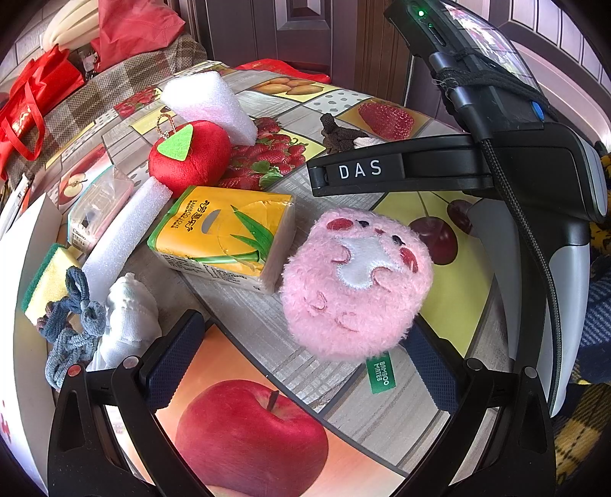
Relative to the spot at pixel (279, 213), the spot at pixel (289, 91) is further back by 15.8 cm.
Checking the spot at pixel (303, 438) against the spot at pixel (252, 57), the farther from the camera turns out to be the spot at pixel (252, 57).
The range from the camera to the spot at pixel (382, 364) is 9.6 cm.
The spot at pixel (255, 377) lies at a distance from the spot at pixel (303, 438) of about 3.8 cm.
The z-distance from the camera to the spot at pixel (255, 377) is 9.8 cm.
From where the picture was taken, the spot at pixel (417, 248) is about 9.2 cm away.
